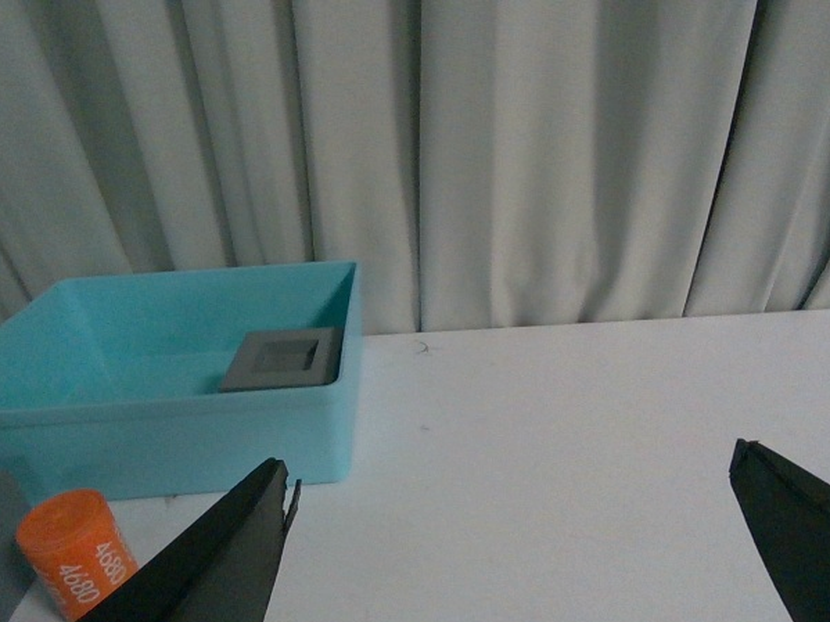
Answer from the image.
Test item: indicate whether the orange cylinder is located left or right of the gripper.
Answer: left
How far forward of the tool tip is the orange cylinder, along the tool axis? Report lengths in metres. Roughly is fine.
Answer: around 0.14 meters
